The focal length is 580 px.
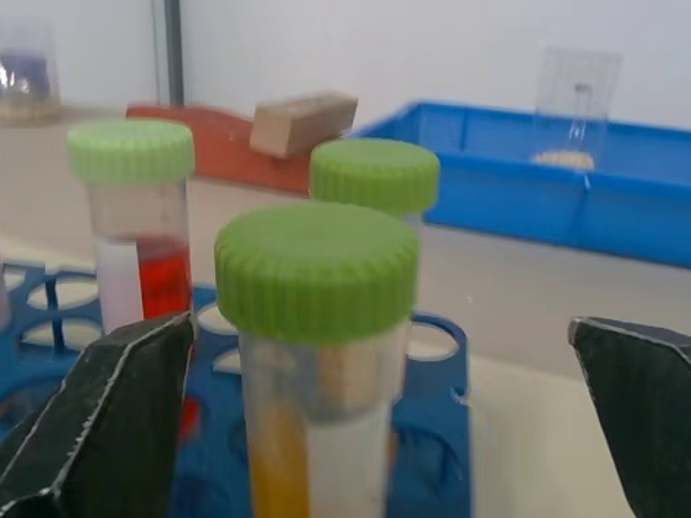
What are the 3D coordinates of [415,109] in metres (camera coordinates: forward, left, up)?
(0.596, -0.072, 0.155)

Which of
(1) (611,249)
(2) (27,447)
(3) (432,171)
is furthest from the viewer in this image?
(1) (611,249)

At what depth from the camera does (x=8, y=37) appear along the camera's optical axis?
0.649 m

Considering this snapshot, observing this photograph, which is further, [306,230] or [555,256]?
[555,256]

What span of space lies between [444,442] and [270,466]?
66mm

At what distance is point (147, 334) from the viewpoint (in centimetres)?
8.3

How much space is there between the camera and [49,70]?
69.2 cm

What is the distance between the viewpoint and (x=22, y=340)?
0.637 ft

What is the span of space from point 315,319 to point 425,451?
8.6 cm

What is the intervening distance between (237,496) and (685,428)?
0.324ft

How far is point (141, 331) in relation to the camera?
0.086 meters

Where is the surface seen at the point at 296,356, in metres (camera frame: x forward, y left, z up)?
(0.092, 0.008, -0.016)

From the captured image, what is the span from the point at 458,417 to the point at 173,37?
0.953m

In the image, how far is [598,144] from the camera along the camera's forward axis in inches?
19.58

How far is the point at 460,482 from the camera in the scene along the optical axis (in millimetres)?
146

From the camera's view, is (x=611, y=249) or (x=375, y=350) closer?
(x=375, y=350)

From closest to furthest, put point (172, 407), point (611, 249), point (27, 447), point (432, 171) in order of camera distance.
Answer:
point (27, 447) → point (172, 407) → point (432, 171) → point (611, 249)

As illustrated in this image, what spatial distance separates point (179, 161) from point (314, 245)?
8.0cm

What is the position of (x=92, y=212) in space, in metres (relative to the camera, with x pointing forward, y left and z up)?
(0.162, 0.071, 0.013)

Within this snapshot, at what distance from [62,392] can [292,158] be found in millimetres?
409

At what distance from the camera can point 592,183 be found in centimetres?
36.7

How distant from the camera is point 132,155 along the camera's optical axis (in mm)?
152

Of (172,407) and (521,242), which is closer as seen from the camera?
(172,407)
